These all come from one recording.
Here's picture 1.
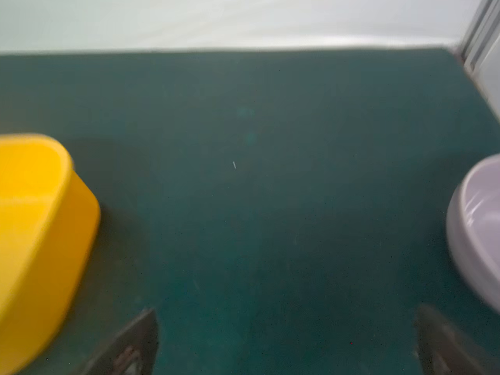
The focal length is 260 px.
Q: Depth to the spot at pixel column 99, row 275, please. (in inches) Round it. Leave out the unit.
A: 9
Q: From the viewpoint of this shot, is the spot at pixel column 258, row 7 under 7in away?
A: no
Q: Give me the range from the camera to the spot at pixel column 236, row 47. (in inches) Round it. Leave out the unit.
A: 17
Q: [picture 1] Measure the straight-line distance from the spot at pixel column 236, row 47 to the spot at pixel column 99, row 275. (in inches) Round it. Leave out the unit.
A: 14
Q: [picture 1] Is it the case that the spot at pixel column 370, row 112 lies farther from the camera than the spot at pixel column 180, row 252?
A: yes
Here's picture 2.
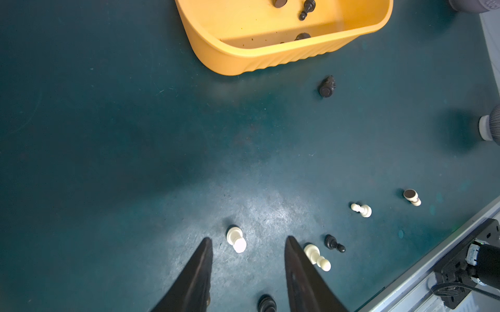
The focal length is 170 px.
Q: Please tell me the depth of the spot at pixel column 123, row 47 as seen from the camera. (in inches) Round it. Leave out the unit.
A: 7
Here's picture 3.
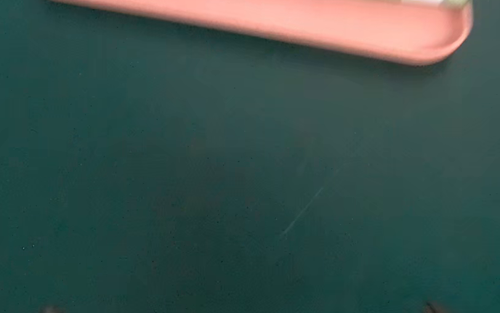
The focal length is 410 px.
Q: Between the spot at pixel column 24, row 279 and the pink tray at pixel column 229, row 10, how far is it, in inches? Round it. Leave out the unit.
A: 7
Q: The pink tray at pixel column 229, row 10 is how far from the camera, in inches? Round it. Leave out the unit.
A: 11
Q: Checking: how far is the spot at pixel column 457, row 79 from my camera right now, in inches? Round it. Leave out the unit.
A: 10
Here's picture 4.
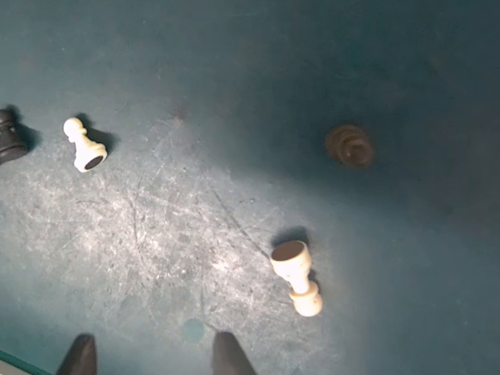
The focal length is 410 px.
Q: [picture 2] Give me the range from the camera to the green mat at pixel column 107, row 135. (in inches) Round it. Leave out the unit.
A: 6
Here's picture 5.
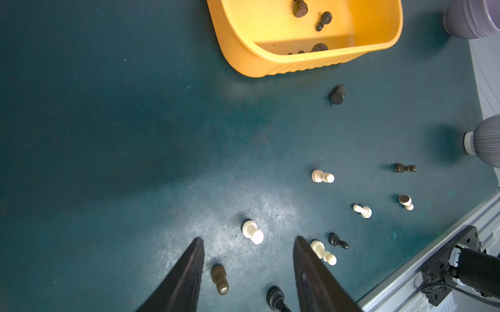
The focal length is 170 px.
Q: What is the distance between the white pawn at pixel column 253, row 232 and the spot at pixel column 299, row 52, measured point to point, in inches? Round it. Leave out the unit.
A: 8
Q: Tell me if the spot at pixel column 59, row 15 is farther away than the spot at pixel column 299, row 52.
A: no
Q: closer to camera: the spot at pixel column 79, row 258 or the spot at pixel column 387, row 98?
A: spot at pixel column 79, row 258
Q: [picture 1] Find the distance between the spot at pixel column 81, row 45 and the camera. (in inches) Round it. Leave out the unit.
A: 18
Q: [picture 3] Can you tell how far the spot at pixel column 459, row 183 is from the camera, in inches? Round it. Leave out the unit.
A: 9
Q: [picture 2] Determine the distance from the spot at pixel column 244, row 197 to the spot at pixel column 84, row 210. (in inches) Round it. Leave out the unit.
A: 6
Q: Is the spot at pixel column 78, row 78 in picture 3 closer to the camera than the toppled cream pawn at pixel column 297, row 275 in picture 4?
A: no
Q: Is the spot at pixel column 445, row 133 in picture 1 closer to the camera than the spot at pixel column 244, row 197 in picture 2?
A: no
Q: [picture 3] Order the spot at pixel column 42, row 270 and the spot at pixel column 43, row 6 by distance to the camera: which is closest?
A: spot at pixel column 42, row 270
